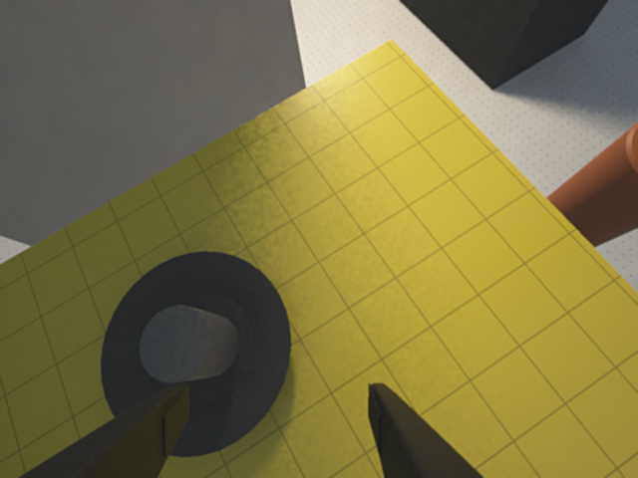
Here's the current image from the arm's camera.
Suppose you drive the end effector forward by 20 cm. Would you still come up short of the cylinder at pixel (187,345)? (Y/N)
N

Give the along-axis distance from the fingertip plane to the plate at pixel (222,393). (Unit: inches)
~8.1 in

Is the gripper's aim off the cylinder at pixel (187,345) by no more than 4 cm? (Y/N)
N

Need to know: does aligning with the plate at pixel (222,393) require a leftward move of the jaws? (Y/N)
Y

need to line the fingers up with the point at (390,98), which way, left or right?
right

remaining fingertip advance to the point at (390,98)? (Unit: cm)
~30.3 cm

